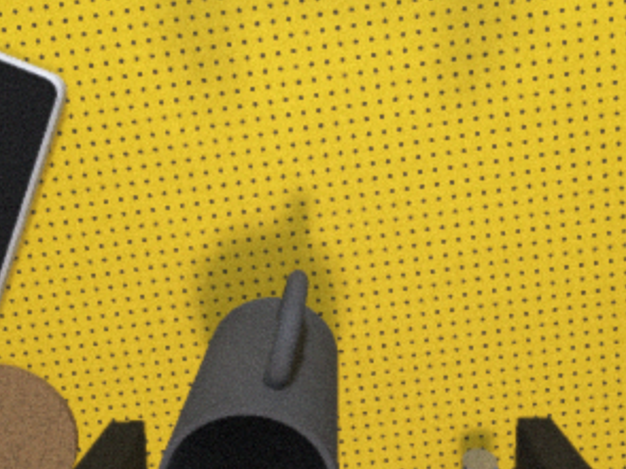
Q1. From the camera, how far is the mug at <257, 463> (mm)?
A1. 316mm

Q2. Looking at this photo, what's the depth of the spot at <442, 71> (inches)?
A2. 11in

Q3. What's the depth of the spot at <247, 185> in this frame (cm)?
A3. 31cm

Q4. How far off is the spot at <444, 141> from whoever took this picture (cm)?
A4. 30cm

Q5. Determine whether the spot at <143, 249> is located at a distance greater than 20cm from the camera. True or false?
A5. true

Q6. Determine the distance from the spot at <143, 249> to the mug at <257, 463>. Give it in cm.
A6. 12cm

